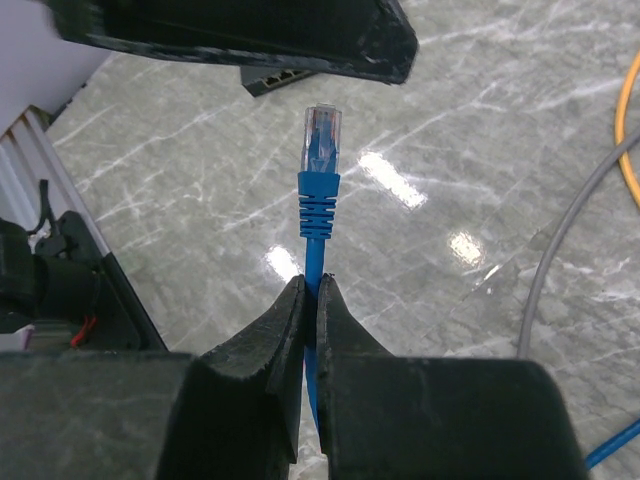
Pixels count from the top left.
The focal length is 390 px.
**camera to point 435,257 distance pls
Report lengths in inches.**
Its depth is about 12.3 in.

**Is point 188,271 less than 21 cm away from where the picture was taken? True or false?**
false

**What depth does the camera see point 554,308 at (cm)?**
Around 27.7 cm.

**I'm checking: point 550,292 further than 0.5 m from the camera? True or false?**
false

